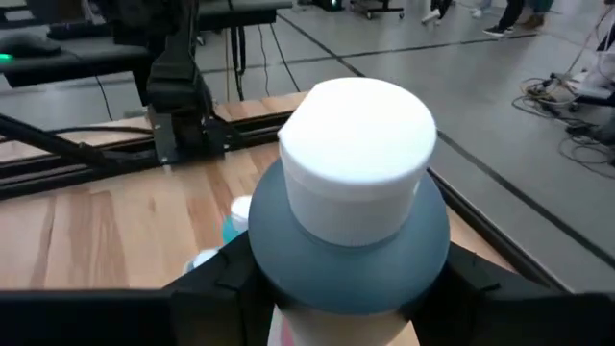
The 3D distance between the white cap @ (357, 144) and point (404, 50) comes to 4121 millimetres.
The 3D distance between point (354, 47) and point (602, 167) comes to 2542 millimetres.
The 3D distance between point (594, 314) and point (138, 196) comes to 544 millimetres.
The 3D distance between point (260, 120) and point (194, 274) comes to 609 millimetres.
